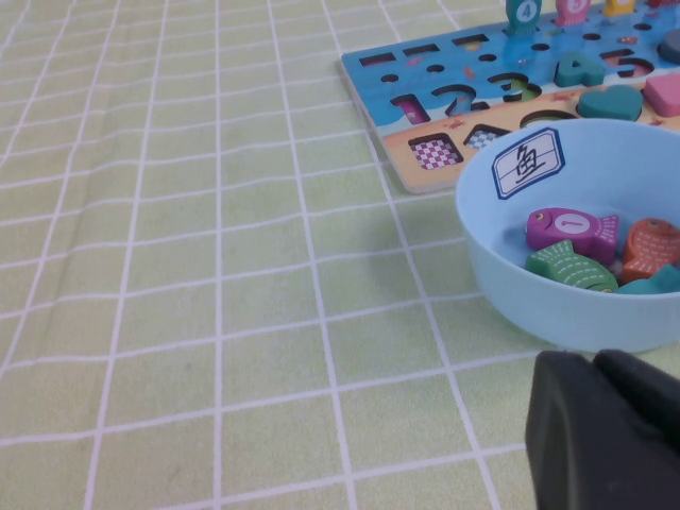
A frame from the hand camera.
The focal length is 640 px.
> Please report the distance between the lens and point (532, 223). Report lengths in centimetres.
34.1
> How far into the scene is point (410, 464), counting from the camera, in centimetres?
26.4
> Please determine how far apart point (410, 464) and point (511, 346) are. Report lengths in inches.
3.0
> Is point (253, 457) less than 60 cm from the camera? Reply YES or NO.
YES
